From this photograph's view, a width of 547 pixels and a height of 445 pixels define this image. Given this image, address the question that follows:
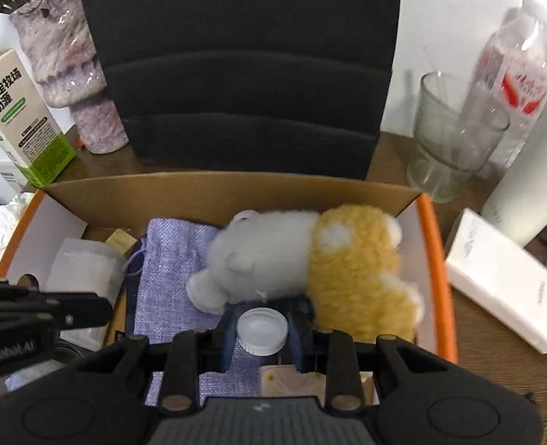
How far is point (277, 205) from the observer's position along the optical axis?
7.89 inches

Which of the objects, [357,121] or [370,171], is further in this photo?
[370,171]

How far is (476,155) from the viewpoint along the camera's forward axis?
0.19 m

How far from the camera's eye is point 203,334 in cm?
9.5

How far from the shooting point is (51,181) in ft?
1.01

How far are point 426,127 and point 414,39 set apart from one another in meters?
0.11

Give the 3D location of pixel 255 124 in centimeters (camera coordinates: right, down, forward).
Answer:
(-1.5, -8.6, 24.3)

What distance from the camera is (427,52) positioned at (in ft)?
0.76

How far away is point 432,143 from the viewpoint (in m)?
0.21

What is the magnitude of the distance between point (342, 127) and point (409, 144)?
138 mm

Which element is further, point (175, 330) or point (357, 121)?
point (357, 121)

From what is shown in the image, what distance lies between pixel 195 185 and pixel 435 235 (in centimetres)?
15.9

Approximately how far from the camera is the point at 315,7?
14.7 cm

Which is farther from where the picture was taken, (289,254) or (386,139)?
(386,139)

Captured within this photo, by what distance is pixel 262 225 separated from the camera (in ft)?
0.56

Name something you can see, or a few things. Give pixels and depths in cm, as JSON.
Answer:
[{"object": "cardboard box", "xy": [223, 193], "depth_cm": 19.6}, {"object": "purple pouch", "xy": [173, 265], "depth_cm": 17.6}, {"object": "white cap", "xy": [262, 331], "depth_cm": 12.7}, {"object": "white phone", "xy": [502, 300], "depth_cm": 16.9}, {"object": "plush toy", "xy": [301, 265], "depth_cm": 15.7}]

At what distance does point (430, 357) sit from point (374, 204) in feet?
0.42

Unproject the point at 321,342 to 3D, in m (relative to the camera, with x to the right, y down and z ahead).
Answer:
(0.017, 0.043, 0.097)
